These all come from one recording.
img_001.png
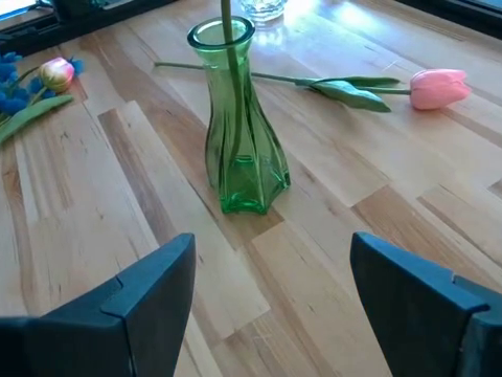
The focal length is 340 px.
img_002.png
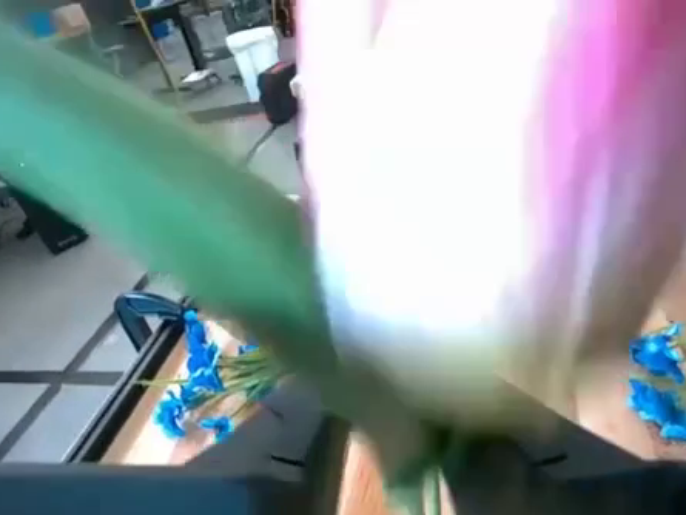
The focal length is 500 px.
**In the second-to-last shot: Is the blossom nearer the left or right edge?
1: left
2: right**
2

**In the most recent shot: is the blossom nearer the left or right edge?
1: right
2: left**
1

